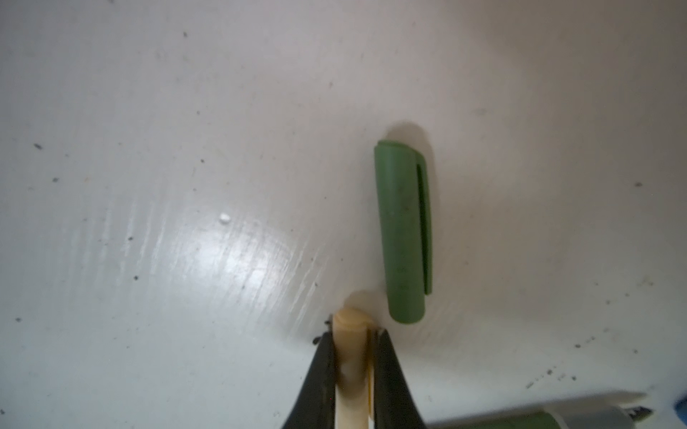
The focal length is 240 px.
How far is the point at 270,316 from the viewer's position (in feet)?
0.308

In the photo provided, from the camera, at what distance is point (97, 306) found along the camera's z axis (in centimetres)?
8.8

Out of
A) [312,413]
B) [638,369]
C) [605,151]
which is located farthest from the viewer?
[638,369]

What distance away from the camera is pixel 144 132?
0.243 feet

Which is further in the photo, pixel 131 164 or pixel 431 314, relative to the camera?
pixel 431 314

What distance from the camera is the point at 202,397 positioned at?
0.332 feet

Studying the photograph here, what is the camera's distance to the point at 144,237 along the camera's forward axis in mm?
83

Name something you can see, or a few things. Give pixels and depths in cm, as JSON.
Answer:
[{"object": "dark green pen cap", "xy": [406, 231], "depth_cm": 7.7}, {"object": "beige pen cap", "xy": [351, 333], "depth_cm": 8.6}]

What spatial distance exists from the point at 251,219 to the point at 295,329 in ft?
0.149

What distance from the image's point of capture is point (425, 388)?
107 millimetres

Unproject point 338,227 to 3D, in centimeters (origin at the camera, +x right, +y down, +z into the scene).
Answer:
(-0.5, 0.6, 8.6)

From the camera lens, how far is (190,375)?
0.098 m

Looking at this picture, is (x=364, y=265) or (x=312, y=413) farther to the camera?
(x=364, y=265)

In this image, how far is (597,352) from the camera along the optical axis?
0.105 m

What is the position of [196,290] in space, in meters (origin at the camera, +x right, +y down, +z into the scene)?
(-0.058, 0.029, 0.089)

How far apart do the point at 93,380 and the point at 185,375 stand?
0.118 ft

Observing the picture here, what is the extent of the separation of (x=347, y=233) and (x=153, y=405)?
108mm

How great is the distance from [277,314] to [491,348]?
0.091 m
